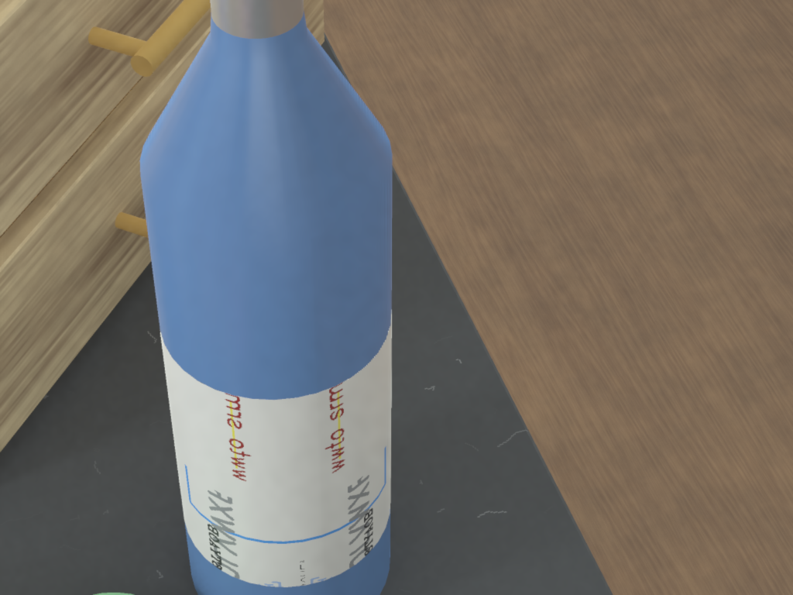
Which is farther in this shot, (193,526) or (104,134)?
(104,134)

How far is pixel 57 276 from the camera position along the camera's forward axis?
81.1 centimetres

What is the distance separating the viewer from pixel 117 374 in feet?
2.83

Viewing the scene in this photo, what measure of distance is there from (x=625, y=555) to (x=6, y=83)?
944 millimetres

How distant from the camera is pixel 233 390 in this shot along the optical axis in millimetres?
645

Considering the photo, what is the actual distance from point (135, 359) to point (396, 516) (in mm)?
160

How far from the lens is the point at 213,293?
0.61 metres

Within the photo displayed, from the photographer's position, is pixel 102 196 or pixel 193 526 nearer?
pixel 193 526

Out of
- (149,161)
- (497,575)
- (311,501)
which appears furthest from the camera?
(497,575)

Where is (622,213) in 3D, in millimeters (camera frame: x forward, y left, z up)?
(1847, -234, 87)

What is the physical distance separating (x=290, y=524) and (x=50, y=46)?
22.4 centimetres

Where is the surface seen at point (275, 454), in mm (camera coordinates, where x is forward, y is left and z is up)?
(668, 45, -59)

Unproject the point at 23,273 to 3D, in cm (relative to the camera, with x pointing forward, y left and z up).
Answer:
(78.1, 16.3, 1.1)

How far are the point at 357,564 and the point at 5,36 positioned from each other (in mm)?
257

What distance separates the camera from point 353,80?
2000 mm

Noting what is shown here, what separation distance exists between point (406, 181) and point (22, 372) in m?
1.10

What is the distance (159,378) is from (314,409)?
0.737 ft

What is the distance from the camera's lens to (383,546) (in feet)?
2.48

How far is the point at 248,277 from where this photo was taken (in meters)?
0.60

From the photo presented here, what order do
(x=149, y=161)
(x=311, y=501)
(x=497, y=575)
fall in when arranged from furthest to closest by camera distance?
1. (x=497, y=575)
2. (x=311, y=501)
3. (x=149, y=161)

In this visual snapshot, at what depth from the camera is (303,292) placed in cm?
61.0

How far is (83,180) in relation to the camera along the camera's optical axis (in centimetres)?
80.7
